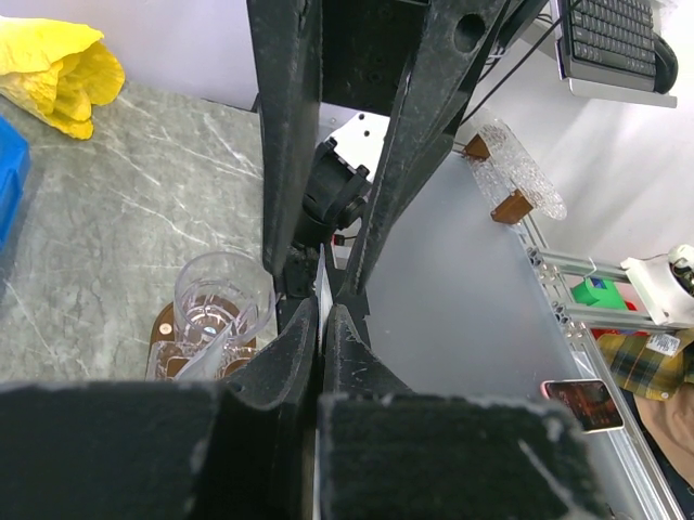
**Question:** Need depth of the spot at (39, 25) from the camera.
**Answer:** 46.1cm or so.

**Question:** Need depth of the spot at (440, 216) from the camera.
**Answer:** 75.4cm or so.

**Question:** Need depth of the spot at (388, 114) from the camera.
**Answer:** 17.0cm or so.

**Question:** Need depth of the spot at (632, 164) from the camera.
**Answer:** 115.1cm or so.

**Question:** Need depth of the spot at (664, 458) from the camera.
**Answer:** 78.3cm or so.

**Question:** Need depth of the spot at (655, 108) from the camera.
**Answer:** 100.7cm or so.

